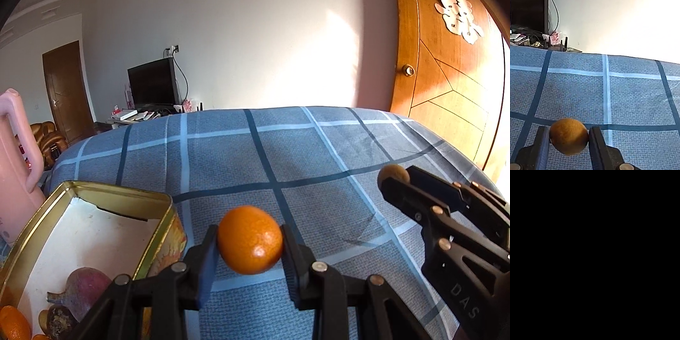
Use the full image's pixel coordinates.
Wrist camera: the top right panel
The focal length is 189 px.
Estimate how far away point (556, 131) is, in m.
0.121
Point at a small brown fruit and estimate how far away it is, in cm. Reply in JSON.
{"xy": [569, 137], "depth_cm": 11.6}
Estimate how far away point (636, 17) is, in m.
1.177
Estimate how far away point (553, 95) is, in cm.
29.6
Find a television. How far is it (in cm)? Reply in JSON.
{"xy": [528, 10], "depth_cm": 183.5}
